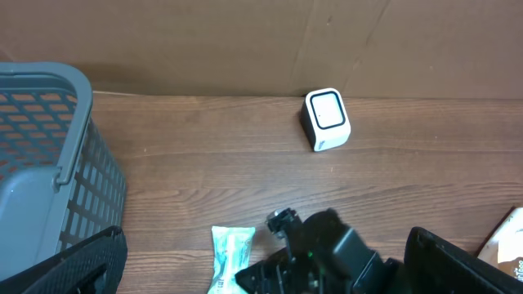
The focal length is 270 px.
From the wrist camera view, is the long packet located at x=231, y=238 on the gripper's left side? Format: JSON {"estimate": true}
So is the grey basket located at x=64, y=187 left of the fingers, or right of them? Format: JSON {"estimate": "left"}
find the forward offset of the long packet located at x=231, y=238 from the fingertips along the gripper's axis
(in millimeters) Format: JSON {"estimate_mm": 315}
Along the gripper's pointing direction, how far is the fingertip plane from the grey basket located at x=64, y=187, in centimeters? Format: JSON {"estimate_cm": 17.4}
